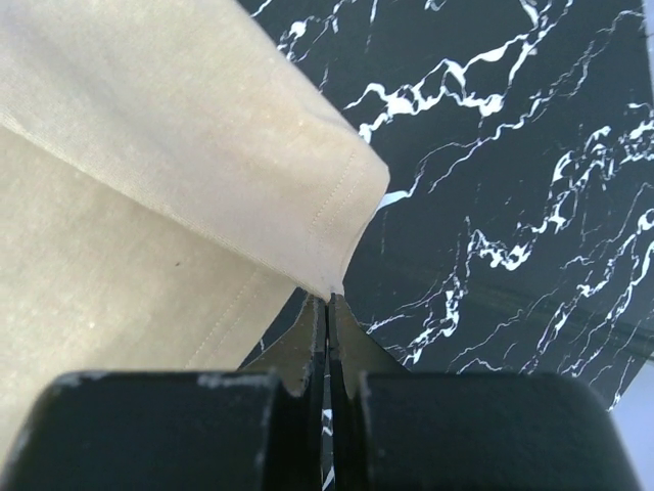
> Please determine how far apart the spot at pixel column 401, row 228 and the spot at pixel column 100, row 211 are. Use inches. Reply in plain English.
My estimate is 5.8 inches.
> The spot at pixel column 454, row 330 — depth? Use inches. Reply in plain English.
The depth is 10.3 inches.
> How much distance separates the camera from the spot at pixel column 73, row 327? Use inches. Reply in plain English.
Estimated at 5.9 inches.
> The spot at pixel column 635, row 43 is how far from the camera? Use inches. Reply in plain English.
Depth: 12.1 inches.
